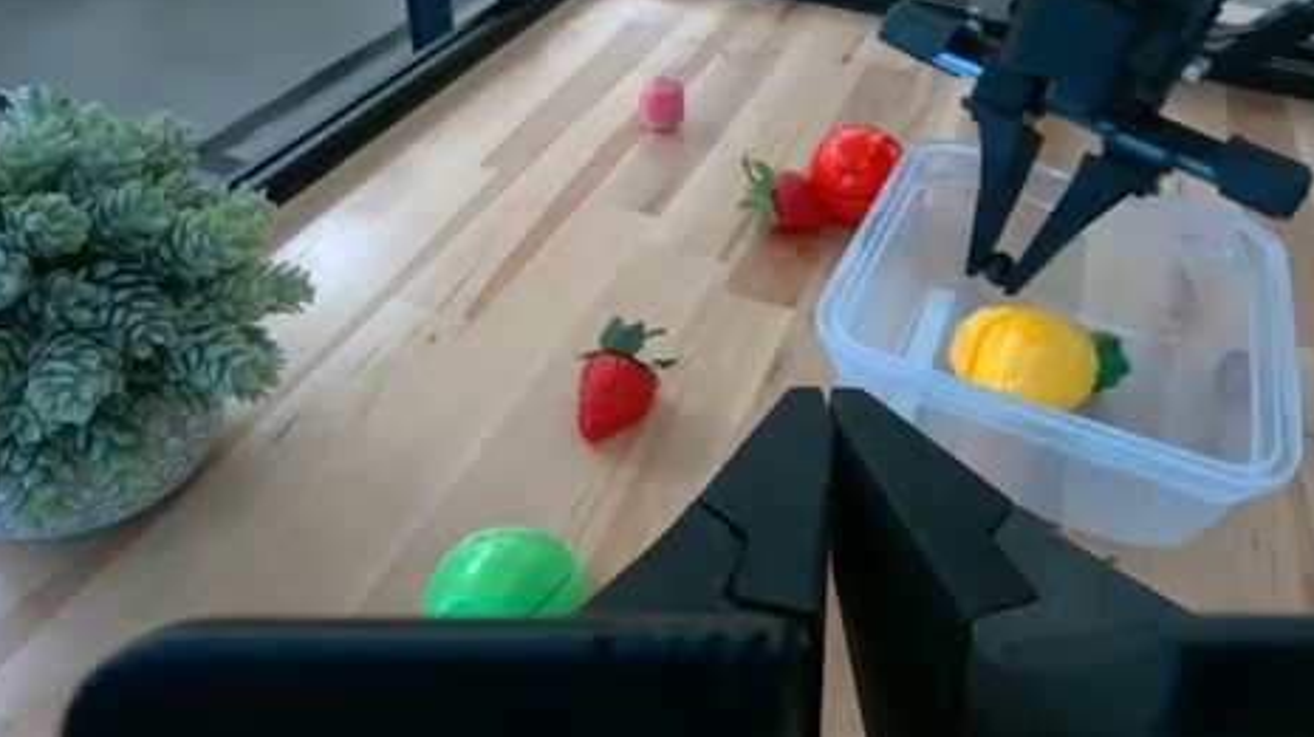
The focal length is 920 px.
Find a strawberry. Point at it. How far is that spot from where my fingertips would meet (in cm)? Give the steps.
Where the fingertips would meet: pixel (844, 437), depth ≈ 11.0 cm
Strawberry: pixel (617, 393), depth ≈ 36.5 cm
Forward = object depth − fingertip depth = 36.5 − 11.0 = 25.5 cm
Right of the fingertips ≈ -6.6 cm
Down from the fingertips ≈ 2.7 cm
Straight-line distance = √(forward² + right² + down²) = √(25.5² + (-6.6)² + 2.7²) = 26.5 cm
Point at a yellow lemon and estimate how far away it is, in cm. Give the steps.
Position in the image: (1024, 351)
Edges: (956, 330), (1118, 380)
Size in the image = √((1118 − 956)² + (380 − 330)²) = 170 px
Actual size ≈ 7.4 cm
Distance from the camera = focal length × actual size ÷ size in the image = 920 × 7.4 ÷ 170 = 40.0 cm
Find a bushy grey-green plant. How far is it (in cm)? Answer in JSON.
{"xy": [63, 283], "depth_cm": 25.6}
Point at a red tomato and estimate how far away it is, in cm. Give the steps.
Position in the image: (860, 153)
Edges: (826, 207), (874, 127)
Size in the image = √((874 − 826)² + (207 − 127)²) = 93 px
Actual size ≈ 5.0 cm
Distance from the camera = focal length × actual size ÷ size in the image = 920 × 5.0 ÷ 93 = 49.5 cm
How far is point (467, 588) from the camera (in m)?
0.269
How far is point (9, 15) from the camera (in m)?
2.580
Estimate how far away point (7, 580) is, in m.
0.302
